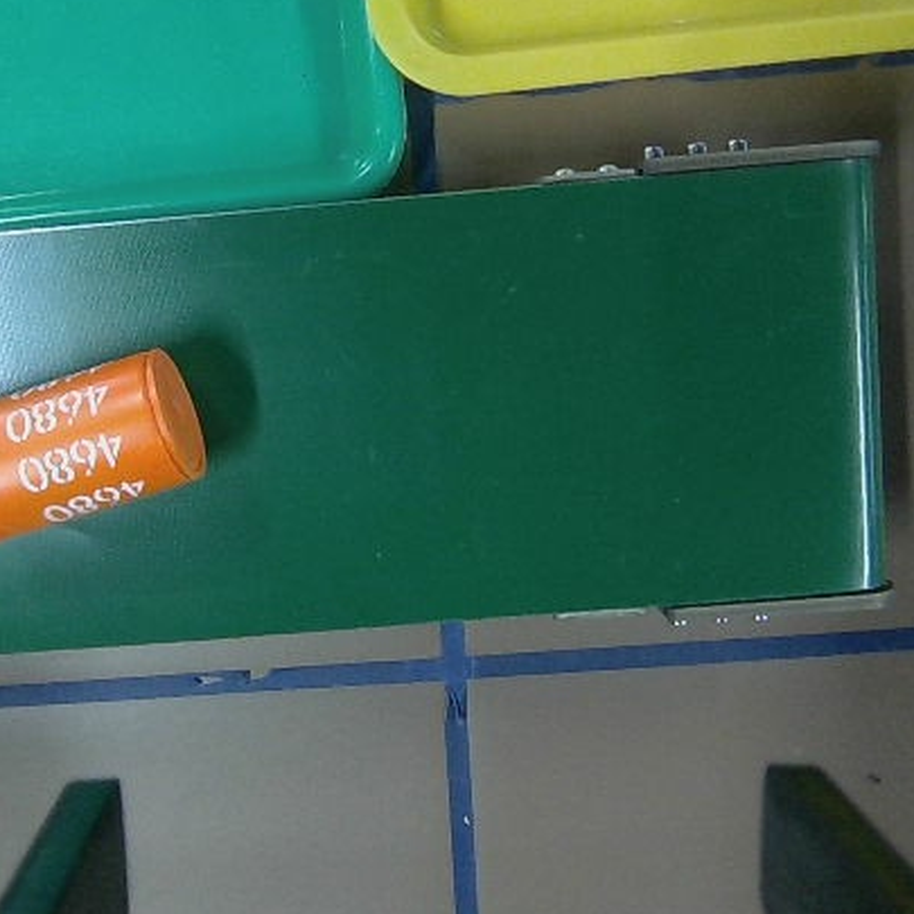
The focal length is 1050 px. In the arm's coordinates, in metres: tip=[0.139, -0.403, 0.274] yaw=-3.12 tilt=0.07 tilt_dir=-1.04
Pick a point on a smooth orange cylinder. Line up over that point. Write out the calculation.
Smooth orange cylinder: at (100, 438)
Spot straight below the gripper: (415, 550)
Offset right in the image ≈ -0.101 m
Offset up in the image ≈ 0.044 m
Image right, in the arm's axes = (cos(yaw), sin(yaw)) = (cos(-3.12), sin(-3.12)) = (-1.000, -0.022)
Image up, in the arm's axes = (-sin(yaw), cos(yaw)) = (0.022, -1.000)
Move = offset right × image right + offset up × image up = -0.101 × (-1.000, -0.022) + 0.044 × (0.022, -1.000) = (0.102, -0.042) m
Target = tip + move = (0.139, -0.403) + (0.102, -0.042) = (0.241, -0.445) m
Length of the move = √(0.102² + (-0.042)²) = 0.110 m
Lined up to begin with (within 0.02 m)? 0.110 ≥ 0.02, so no
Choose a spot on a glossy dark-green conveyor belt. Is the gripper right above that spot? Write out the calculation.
Glossy dark-green conveyor belt: at (547, 396)
Spot straight below the gripper: (415, 550)
Offset right in the image ≈ 0.046 m
Offset up in the image ≈ 0.053 m
Image right, in the arm's axes = (cos(yaw), sin(yaw)) = (cos(-3.12), sin(-3.12)) = (-1.000, -0.022)
Image up, in the arm's axes = (-sin(yaw), cos(yaw)) = (0.022, -1.000)
Move = offset right × image right + offset up × image up = 0.046 × (-1.000, -0.022) + 0.053 × (0.022, -1.000) = (-0.045, -0.054) m
Target = tip + move = (0.139, -0.403) + (-0.045, -0.054) = (0.094, -0.457) m
Length of the move = √((-0.045)² + (-0.054)²) = 0.070 m
Lined up (within 0.02 m)? 0.070 ≥ 0.02, so no
